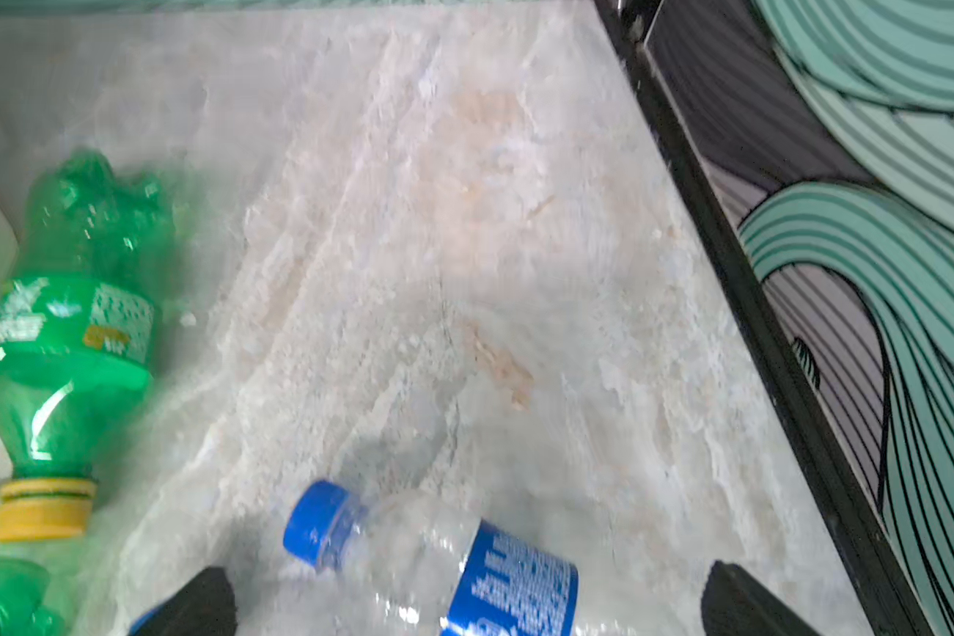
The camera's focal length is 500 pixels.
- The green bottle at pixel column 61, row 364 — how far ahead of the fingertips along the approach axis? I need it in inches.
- Approx. 4.2 in
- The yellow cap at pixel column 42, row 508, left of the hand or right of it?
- Left
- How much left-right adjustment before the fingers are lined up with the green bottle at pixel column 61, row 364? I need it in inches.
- Left 6.2 in
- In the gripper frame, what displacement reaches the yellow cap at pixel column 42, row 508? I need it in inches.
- Left 6.3 in / down 2.4 in / forward 3.0 in
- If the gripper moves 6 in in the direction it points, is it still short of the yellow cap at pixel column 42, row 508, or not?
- No
